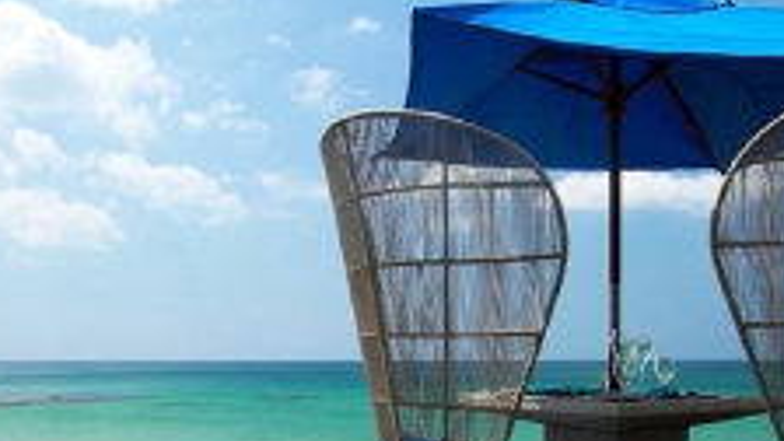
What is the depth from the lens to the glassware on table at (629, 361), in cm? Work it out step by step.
Edge pixels: (635, 337), (626, 390)
Real span across the line of sight: about 21.4 cm
Span in pixels = sqrt((635 - 626)^2 + (390 - 337)^2) = 54 px
Focal length: about 860 px
Distance from the camera = focal length * real span / span in pixels = 860 * 21.4 / 54 = 340.8 cm
